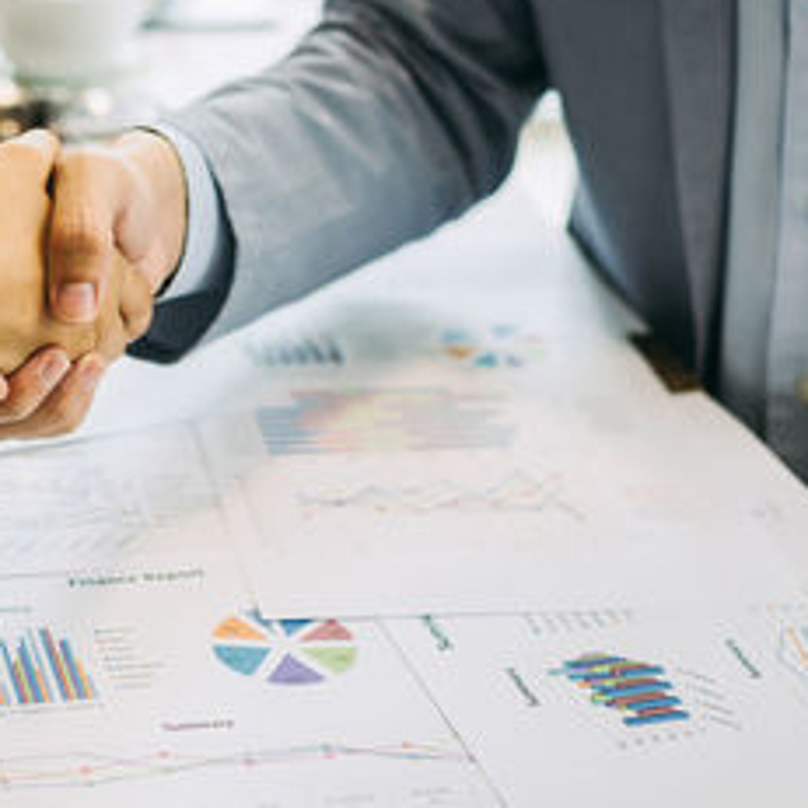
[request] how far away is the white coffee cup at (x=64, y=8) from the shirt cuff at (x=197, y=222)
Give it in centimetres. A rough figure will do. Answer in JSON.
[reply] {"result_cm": 25}
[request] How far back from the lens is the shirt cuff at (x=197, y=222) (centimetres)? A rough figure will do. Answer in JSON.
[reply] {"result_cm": 112}
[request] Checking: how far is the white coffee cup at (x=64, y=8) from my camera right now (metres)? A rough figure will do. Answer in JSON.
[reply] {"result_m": 1.34}
